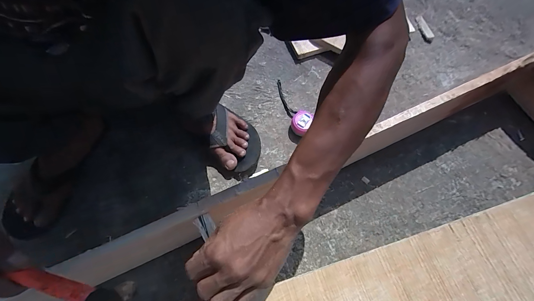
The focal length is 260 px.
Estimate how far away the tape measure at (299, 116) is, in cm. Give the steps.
Edge pixels: (276, 84), (312, 121)
Physical size ≈ 13.1 cm
Size in pixels = √((312 - 276)² + (121 - 84)²) = 52 px
Distance = focal length × physical size / size in pixels = 260 × 13.1 / 52 = 65.5 cm
